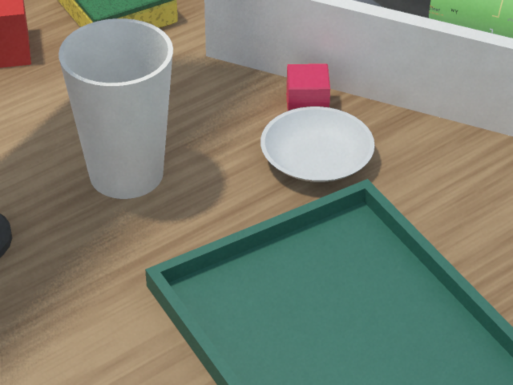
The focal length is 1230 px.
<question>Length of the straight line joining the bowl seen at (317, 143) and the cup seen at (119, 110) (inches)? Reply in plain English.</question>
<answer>approx 6.6 inches</answer>
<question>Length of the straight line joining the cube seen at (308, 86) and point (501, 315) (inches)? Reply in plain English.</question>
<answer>approx 9.3 inches</answer>
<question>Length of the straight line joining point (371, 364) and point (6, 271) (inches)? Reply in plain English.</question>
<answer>approx 9.6 inches</answer>
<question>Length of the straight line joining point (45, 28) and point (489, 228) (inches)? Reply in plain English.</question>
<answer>approx 15.7 inches</answer>
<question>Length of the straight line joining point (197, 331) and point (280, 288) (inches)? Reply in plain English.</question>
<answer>approx 2.8 inches</answer>
